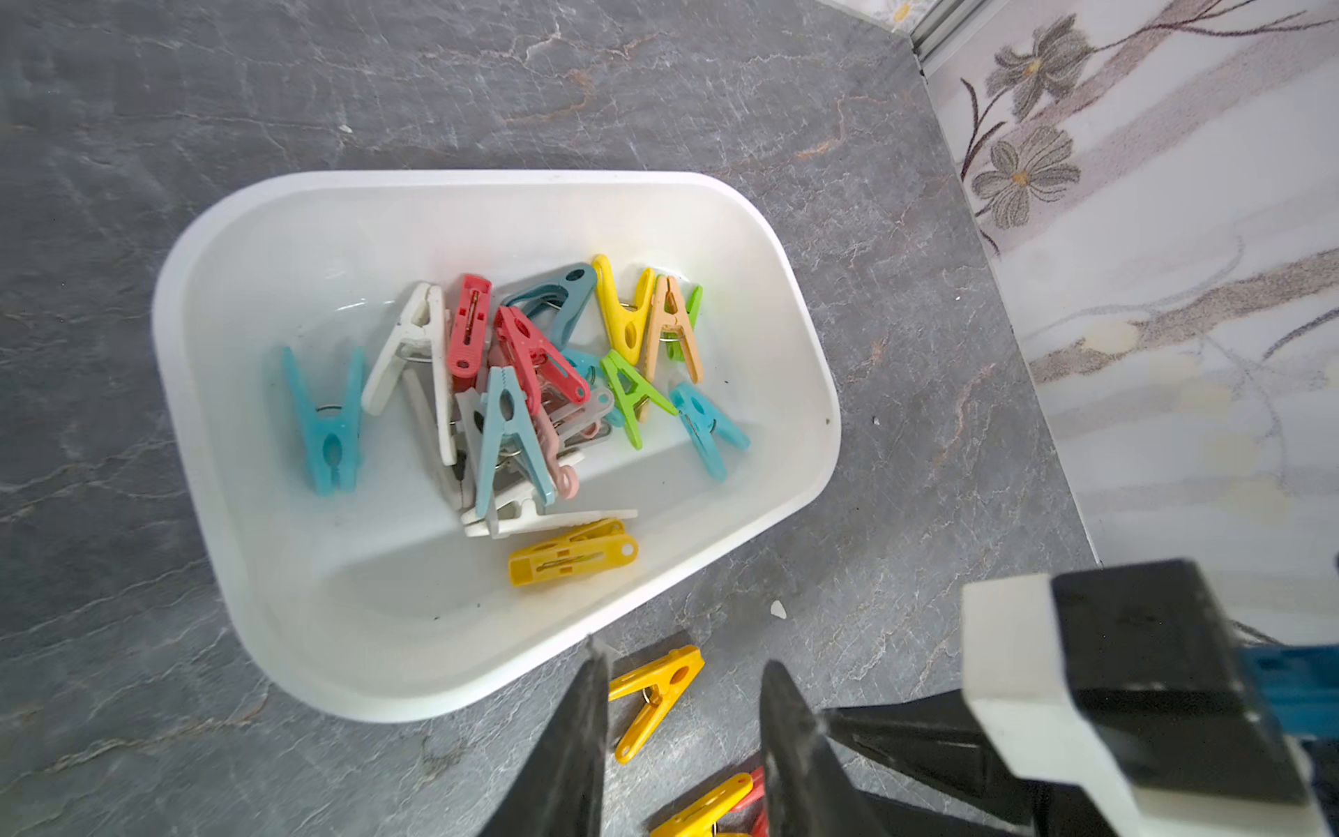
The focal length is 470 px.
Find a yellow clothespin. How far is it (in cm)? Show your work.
Location: (671, 672)
Edge pixels: (621, 676), (668, 712)
Size in pixels = sqrt((668 - 621)**2 + (712 - 676)**2) = 59 px
Physical size ~ 2.8 cm
Distance from the camera = focal length * physical size / size in pixels = 470 * 2.8 / 59 = 22.3 cm
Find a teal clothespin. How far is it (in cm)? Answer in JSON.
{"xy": [708, 423], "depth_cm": 26.6}
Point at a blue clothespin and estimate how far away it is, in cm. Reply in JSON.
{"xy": [328, 431], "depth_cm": 17.6}
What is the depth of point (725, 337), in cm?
28.8
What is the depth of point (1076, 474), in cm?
57.0
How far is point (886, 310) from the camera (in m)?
0.404
